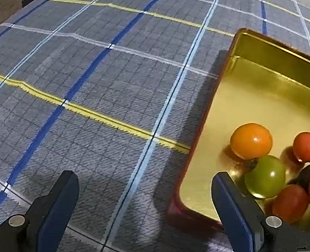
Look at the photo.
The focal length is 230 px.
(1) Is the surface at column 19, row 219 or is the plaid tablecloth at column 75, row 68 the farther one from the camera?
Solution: The plaid tablecloth at column 75, row 68.
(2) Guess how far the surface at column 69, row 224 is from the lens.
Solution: It's 16.5 centimetres away.
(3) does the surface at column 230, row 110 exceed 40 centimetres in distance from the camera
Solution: No
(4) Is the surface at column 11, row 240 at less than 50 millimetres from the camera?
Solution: No
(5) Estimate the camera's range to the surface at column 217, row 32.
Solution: 33.3 centimetres from the camera.
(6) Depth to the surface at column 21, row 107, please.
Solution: 22.7 centimetres, roughly.
